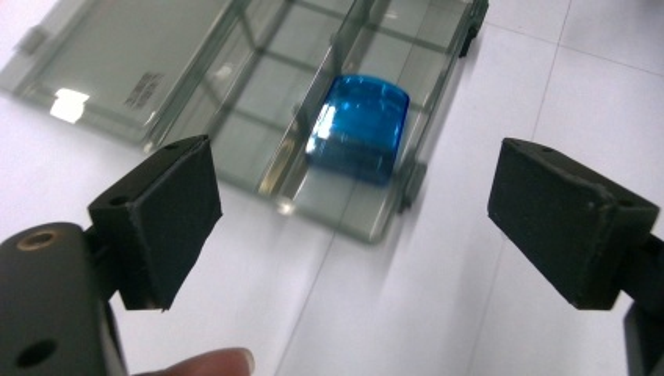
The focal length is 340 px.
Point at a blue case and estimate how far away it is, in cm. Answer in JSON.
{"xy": [353, 141], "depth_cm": 19.3}
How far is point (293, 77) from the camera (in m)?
0.23
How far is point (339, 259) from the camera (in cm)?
19.7
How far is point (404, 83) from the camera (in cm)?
22.7
